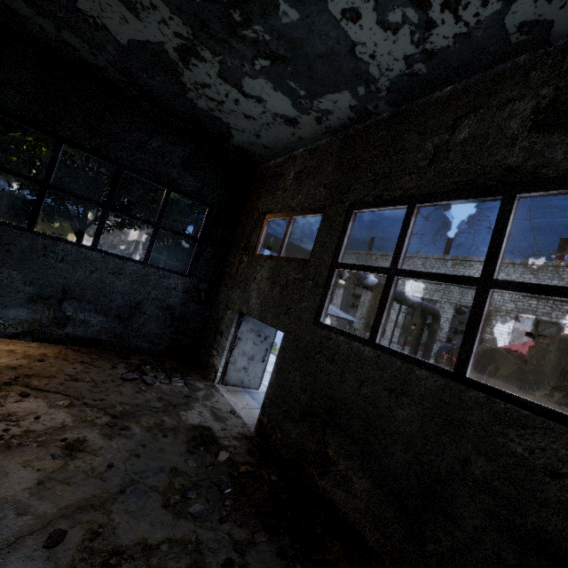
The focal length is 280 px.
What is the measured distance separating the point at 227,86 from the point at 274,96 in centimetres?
107

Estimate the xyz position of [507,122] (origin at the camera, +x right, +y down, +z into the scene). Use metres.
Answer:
(2.87, -2.07, 3.65)

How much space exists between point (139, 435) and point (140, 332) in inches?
167

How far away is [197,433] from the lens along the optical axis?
538 cm

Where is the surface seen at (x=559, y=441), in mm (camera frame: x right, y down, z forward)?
(2486, 1421, 2562)

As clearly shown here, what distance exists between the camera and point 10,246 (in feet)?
21.9

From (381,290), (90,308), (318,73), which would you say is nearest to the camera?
(318,73)

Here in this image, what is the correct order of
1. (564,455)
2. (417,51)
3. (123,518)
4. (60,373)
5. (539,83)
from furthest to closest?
(60,373) → (417,51) → (539,83) → (123,518) → (564,455)

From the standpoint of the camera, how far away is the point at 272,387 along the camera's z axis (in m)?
5.97

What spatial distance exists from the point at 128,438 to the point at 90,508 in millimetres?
1423

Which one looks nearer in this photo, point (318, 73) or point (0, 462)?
point (0, 462)

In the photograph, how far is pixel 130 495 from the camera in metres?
3.59

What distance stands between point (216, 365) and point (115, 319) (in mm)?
3116

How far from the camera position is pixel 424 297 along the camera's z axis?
28359 mm

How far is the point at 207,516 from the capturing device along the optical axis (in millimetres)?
3617

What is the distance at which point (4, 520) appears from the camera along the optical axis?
2.86 m

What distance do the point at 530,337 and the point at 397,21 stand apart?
43108mm

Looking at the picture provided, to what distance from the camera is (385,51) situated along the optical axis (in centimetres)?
425

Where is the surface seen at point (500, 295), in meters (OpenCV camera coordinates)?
(17.84, 0.91, 23.34)

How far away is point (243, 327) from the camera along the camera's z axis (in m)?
8.23

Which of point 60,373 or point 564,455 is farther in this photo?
point 60,373

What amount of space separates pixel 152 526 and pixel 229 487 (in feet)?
3.84

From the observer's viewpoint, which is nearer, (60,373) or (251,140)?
(60,373)
